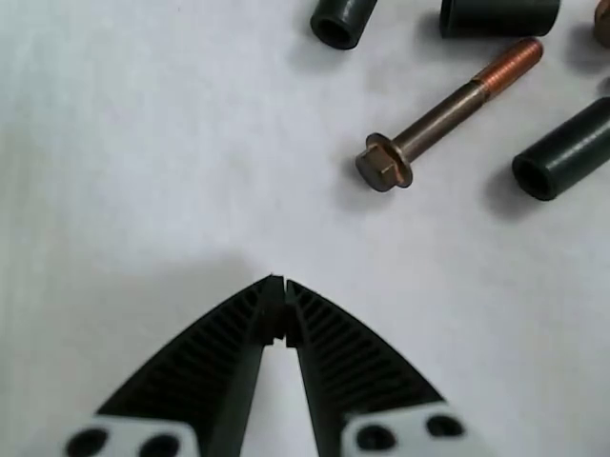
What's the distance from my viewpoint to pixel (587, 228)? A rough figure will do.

Approximately 16 cm.

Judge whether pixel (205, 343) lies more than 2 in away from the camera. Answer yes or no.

Yes.

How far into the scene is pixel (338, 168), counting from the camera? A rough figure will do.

Approximately 17 cm.

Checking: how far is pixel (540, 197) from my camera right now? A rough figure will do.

Approximately 16 cm.

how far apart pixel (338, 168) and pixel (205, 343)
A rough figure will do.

Approximately 9 cm.

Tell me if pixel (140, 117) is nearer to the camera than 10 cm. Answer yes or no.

No.

